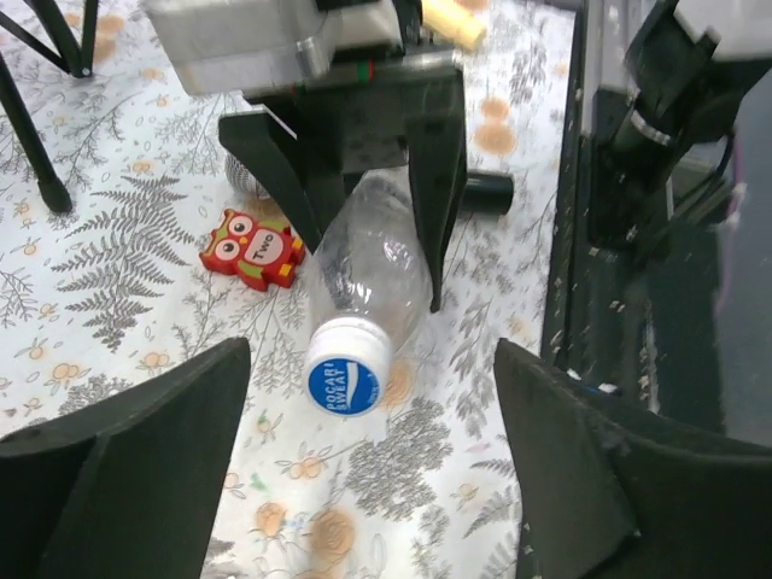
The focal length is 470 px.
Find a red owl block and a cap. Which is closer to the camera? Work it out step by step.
Red owl block: pixel (258, 252), depth ~ 35.5 cm
Cap: pixel (350, 356), depth ~ 15.6 cm
Compare the depths: 15.6 < 35.5
Answer: cap
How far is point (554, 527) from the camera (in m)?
0.102
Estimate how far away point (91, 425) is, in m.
0.080
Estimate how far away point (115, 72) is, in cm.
45.2
